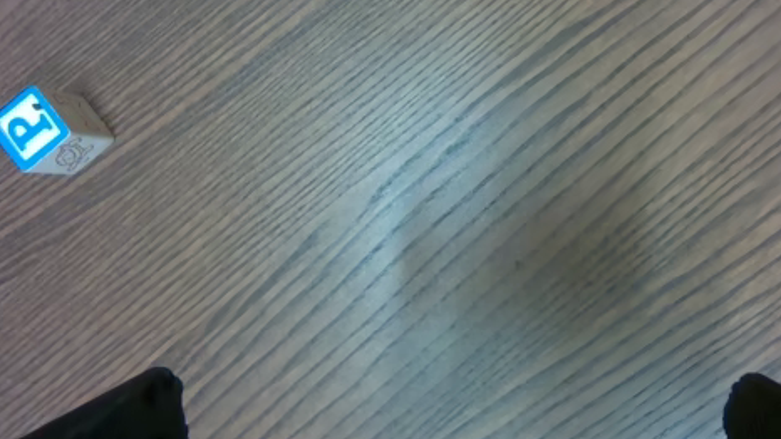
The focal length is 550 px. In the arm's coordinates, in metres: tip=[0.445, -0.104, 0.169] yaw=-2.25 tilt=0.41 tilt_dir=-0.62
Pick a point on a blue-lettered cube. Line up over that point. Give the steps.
Blue-lettered cube: pixel (49, 133)
Spot straight below the gripper: (479, 265)
Offset right in the picture ≈ -0.199 m
Offset up in the picture ≈ 0.062 m
Picture right, in the arm's axes = (cos(yaw), sin(yaw)) = (cos(-2.25), sin(-2.25)) = (-0.628, -0.778)
Picture up, in the arm's axes = (-sin(yaw), cos(yaw)) = (0.778, -0.628)
Move = offset right × picture right + offset up × picture up = -0.199 × (-0.628, -0.778) + 0.062 × (0.778, -0.628) = (0.173, 0.116) m
Target = tip + move = (0.445, -0.104) + (0.173, 0.116) = (0.618, 0.012) m
Distance to move = √(0.173² + 0.116²) = 0.208 m
Lined up to begin with (within 0.02 m)? 0.208 ≥ 0.02, so no
